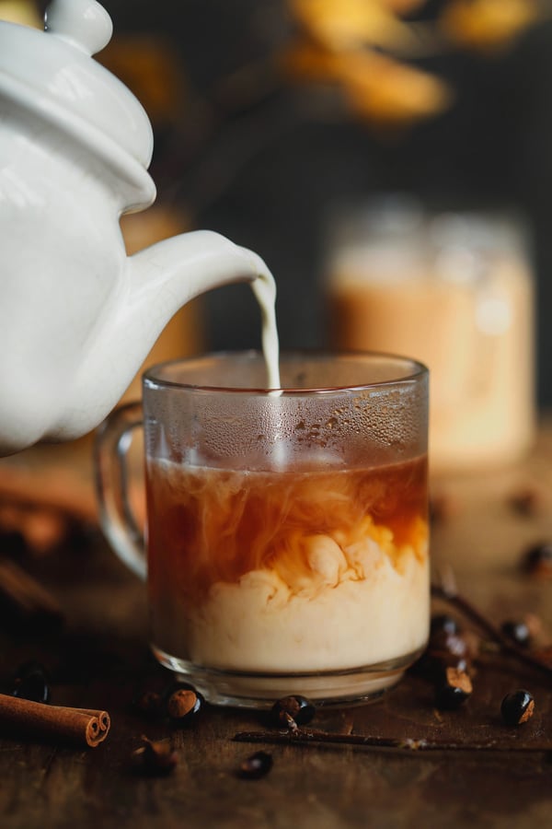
Query: i need the depth for the teapot spout
(in centimetres) Roughly is fine.
Result: Somewhere near 39 cm.
Query: In this picture, how far from the camera is the mug base, in centimetres? Roughly is fine.
Result: Somewhere near 40 cm.
Query: I want to know how far the mug rim is from the camera. (in centimetres) Roughly is fine.
Result: Approximately 44 cm.
Query: What is the depth separation between the spot at (162, 441) and the spot at (485, 512), the farther of the two, in centimetres? Roughly is fine.
Result: The gap is 20 cm.
Query: What is the depth value of the spot at (216, 586), in centimetres? Roughly is fine.
Result: It's 39 cm away.
Query: Please report the distance between the lens and the spot at (354, 702). (in centimetres) Roughly is fine.
Result: It's about 41 cm away.
Query: In three-dimensional space, how far apart are the mug base located at (290, 683) and the mug rim located at (285, 356), in centimetres? Roughly is fine.
Result: That's roughly 10 cm.
